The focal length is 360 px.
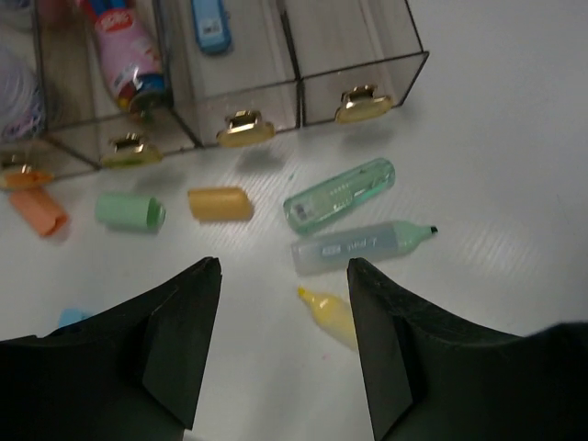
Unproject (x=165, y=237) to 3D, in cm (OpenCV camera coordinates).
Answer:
(-9.6, 0.9, 26.5)

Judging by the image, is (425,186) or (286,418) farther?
(425,186)

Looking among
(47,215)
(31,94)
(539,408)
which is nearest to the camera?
(539,408)

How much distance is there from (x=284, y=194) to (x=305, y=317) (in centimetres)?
9.0

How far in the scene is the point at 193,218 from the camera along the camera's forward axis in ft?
0.87

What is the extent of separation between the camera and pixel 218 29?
274 millimetres

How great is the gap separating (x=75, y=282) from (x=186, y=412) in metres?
0.20

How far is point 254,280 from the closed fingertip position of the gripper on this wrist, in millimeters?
113

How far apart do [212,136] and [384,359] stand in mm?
212

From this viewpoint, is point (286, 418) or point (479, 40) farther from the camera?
point (479, 40)

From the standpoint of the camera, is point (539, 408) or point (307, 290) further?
point (307, 290)

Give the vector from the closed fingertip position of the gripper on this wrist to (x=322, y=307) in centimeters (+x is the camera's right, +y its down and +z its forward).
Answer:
(2.4, 4.0, 9.7)

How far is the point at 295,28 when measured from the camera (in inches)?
11.35

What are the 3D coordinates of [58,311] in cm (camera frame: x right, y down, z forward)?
(-17.3, 6.2, 25.8)

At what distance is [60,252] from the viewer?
0.27 meters

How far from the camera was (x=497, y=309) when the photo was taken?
0.816ft

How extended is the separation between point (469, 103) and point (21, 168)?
0.32 metres

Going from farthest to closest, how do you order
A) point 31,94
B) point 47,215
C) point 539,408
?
point 47,215, point 31,94, point 539,408

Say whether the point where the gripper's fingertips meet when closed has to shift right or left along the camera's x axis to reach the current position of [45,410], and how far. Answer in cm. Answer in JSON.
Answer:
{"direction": "left", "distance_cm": 3.2}

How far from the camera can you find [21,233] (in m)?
0.27

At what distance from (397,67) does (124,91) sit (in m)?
0.18

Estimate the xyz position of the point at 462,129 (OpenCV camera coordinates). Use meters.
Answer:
(0.126, -0.073, 0.271)

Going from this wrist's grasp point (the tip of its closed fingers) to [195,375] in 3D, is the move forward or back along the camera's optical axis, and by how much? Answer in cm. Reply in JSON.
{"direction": "back", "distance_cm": 3.5}

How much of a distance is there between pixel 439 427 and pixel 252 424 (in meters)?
0.21

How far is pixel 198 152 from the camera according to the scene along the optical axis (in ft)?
0.90

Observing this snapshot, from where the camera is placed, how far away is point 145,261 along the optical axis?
26.2cm

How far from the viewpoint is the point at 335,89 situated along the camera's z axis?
231mm
